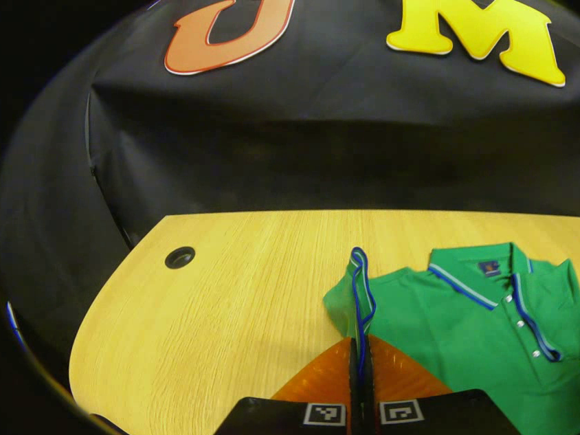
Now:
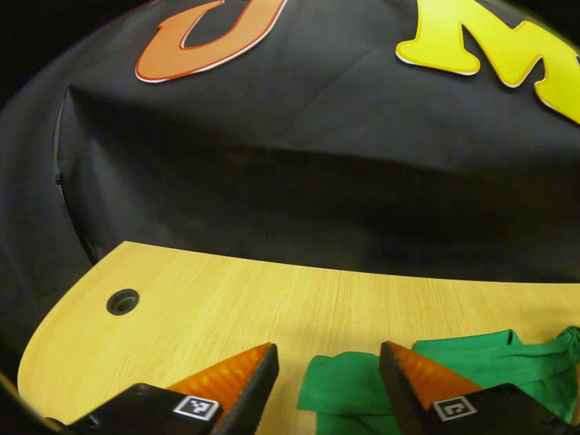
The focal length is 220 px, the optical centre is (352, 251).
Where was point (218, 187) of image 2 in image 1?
[249, 155]
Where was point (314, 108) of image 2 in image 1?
[329, 87]
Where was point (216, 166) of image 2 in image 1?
[247, 137]
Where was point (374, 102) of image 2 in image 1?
[373, 81]
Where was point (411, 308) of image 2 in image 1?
[427, 227]
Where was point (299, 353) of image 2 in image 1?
[348, 262]
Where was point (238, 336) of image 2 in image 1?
[289, 260]
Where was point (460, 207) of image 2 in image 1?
[448, 152]
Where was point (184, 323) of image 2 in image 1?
[233, 262]
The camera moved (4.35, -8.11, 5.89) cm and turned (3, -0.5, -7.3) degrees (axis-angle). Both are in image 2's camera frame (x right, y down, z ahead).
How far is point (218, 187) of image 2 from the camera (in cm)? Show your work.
In image 1: (249, 155)
Lens distortion: too large to triangulate
Depth by eye: about 25.0 cm
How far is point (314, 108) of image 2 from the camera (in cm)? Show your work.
In image 1: (329, 87)
Lens distortion: too large to triangulate
Depth by eye: about 18.6 cm
